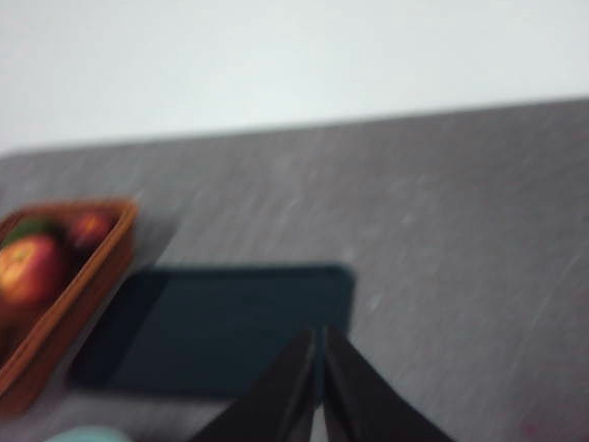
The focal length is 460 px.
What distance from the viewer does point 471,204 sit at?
1.743 feet

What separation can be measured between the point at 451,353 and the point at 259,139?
0.51 meters

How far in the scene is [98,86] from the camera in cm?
84.1

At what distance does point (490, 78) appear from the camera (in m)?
0.68

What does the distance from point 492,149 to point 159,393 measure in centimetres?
49.5

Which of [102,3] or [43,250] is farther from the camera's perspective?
[102,3]

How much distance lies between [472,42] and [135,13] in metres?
0.51

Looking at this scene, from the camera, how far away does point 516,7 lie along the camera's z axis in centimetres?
62.0

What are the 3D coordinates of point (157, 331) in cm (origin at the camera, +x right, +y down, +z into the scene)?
(-13.9, 11.3, 47.7)

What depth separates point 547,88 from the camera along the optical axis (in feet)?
2.21

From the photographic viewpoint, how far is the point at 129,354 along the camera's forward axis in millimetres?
462

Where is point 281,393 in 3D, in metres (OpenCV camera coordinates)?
(-0.002, 0.032, 0.086)

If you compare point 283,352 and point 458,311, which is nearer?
point 283,352

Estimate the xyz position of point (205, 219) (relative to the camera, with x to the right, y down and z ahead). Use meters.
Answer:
(-0.119, -0.002, 0.626)

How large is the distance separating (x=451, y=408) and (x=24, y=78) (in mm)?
887

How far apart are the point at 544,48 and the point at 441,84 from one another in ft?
0.47

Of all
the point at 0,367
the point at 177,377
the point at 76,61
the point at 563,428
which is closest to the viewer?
the point at 563,428

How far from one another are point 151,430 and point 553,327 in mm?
349

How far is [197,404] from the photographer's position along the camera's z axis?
402 millimetres

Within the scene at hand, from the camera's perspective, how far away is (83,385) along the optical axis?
0.44 metres

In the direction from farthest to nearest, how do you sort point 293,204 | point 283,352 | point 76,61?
point 76,61 > point 293,204 > point 283,352

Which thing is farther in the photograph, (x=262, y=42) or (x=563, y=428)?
(x=262, y=42)

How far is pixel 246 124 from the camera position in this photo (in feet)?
2.69
